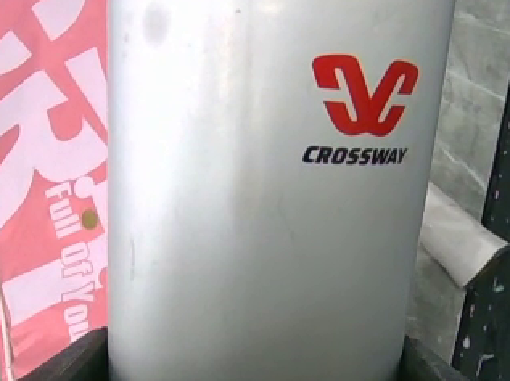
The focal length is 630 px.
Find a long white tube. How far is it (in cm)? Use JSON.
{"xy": [282, 13], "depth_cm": 9.1}
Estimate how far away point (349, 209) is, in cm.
10.3
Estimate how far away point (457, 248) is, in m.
0.302
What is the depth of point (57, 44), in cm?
38.6
